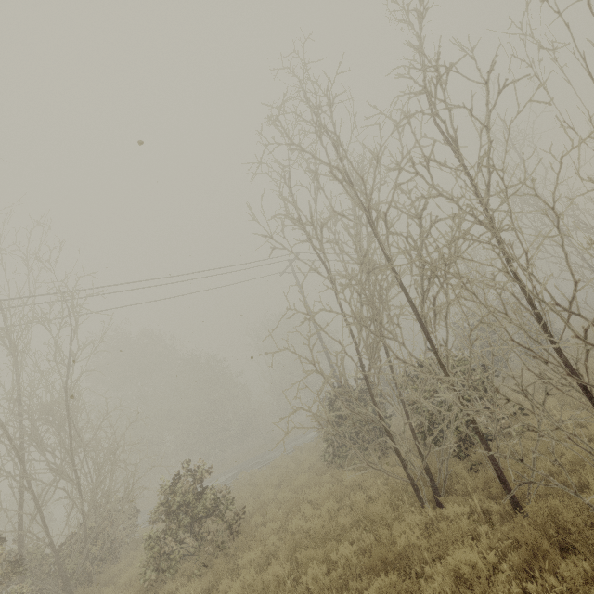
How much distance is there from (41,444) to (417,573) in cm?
1309

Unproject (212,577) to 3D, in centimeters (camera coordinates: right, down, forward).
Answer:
(-208, 688, 728)

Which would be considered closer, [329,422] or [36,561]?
[329,422]

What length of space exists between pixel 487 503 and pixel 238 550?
6414mm

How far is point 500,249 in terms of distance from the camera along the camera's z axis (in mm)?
4246

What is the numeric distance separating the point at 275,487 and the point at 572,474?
464 inches

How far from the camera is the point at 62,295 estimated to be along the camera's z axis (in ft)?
35.2

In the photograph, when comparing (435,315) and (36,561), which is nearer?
(435,315)

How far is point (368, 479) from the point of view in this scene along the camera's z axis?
956 centimetres

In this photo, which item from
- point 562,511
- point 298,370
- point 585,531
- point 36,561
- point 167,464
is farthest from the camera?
point 298,370

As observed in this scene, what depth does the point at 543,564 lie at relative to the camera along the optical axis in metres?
3.86

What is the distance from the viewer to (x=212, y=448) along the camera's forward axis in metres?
33.2

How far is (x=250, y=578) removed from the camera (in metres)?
6.18

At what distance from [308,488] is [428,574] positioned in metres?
7.02

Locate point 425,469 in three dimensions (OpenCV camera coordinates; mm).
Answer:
(3209, 4298, 7414)

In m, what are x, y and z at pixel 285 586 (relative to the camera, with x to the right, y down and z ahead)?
(-0.24, 5.91, 6.07)

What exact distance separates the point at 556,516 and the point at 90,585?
14.1m

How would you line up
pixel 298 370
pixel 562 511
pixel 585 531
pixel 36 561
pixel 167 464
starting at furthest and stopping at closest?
pixel 298 370, pixel 167 464, pixel 36 561, pixel 562 511, pixel 585 531

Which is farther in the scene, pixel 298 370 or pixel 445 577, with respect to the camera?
pixel 298 370

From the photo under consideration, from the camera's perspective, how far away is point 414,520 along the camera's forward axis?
21.1 ft

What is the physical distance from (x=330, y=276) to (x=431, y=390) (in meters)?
4.71
